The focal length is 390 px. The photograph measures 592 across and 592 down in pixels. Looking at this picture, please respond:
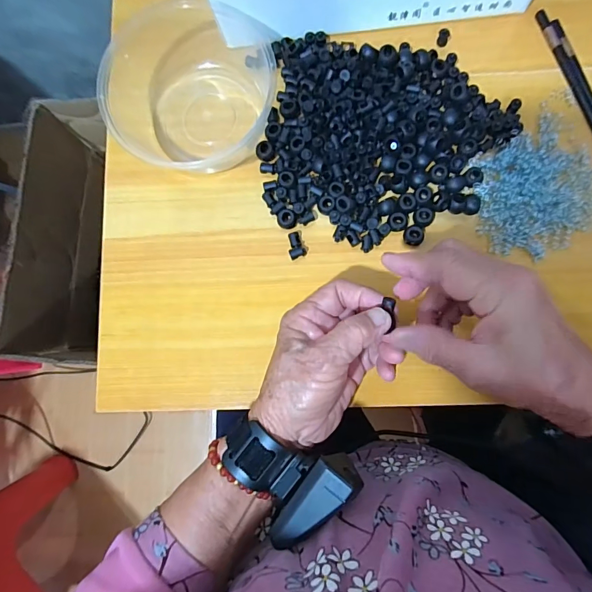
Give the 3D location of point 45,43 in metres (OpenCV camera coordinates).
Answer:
(-0.439, -0.445, 0.733)

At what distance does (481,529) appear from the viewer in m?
0.26

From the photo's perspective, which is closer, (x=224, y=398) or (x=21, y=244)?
(x=224, y=398)

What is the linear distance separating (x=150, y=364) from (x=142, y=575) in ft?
0.52

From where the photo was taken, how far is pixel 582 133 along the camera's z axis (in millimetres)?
332

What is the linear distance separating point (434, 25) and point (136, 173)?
0.31 m

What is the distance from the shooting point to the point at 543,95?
342mm

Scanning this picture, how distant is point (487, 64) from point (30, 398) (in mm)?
1047

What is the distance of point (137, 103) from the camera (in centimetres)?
38.3

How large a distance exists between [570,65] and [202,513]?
1.564ft

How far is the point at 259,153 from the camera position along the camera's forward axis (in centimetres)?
35.8

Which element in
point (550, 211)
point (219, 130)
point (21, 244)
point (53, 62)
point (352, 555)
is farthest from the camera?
point (53, 62)

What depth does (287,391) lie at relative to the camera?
26.0cm

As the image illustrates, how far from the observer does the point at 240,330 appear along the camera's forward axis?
1.146 ft

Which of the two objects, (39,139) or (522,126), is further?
(39,139)

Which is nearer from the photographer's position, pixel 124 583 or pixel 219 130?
pixel 124 583

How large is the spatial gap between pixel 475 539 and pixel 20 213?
0.73 metres

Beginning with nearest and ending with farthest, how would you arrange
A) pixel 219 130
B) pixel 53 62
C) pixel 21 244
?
1. pixel 219 130
2. pixel 21 244
3. pixel 53 62

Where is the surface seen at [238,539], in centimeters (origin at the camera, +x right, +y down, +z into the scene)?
(-3.9, 17.1, 27.6)

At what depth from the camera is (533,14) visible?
1.154 feet

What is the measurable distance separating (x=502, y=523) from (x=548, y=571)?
49 mm

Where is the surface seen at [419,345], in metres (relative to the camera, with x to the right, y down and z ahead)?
(0.083, 0.033, 0.252)

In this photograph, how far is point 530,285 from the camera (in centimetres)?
21.2
